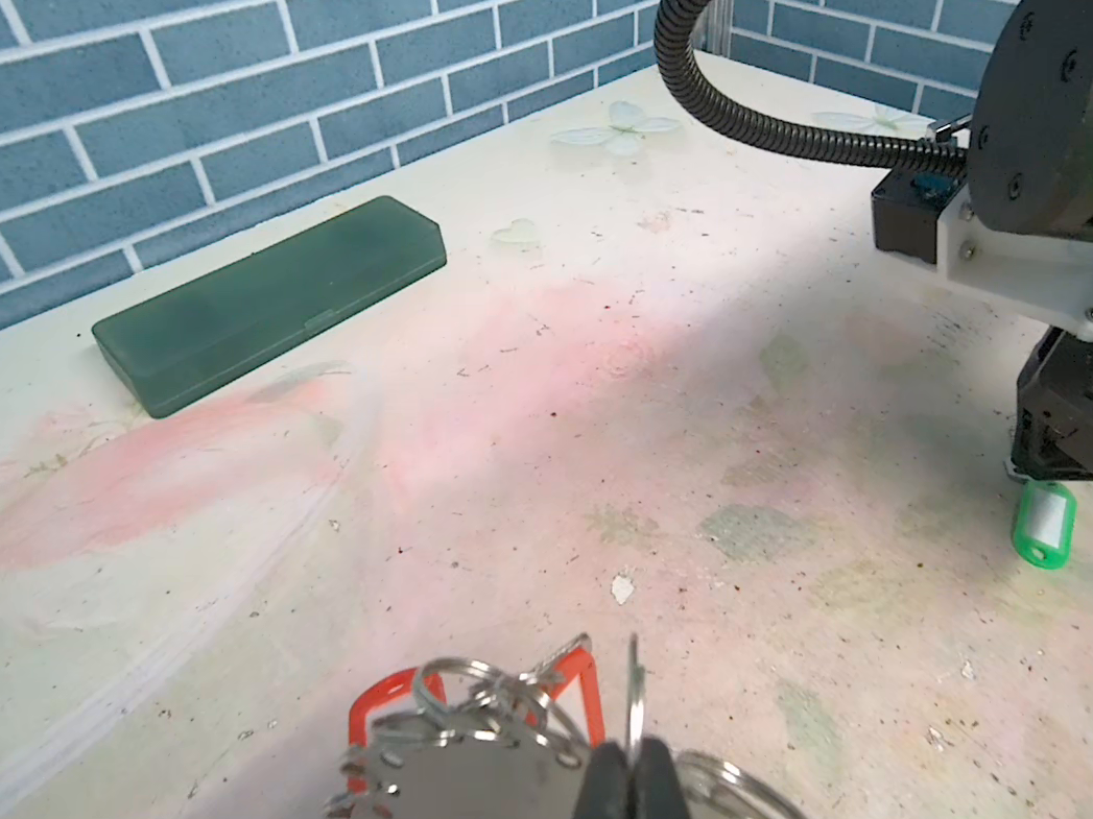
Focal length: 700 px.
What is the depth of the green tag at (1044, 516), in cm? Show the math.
Physical size ≈ 3.8 cm
Opposite edges: (1038, 568), (1049, 481)
Size in pixels = √((1049 - 1038)² + (568 - 481)²) = 88 px
Depth = focal length × physical size / size in pixels = 700 × 3.8 / 88 = 30.2 cm
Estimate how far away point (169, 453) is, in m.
0.36
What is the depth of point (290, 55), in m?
0.52
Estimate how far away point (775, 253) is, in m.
0.49
